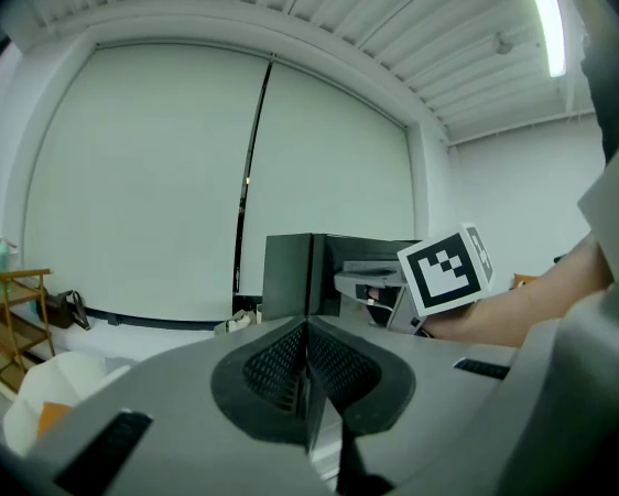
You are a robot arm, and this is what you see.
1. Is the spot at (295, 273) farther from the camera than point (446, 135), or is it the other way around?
Point (446, 135).
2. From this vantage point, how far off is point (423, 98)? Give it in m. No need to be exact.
1.4 metres.
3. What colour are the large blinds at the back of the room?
Off-white
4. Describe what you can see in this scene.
A gripper with dark, textured fingers is at the front of the view, with a dark box-like object just beyond it. To the right, a person's arm reaches in near a white cube with a black-and-white square marker on it. Behind them are tall pale blinds, and part of a wooden stand shows on the left.
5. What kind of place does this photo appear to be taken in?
It is an indoor room with pale walls, a ribbed white ceiling and large covered windows.
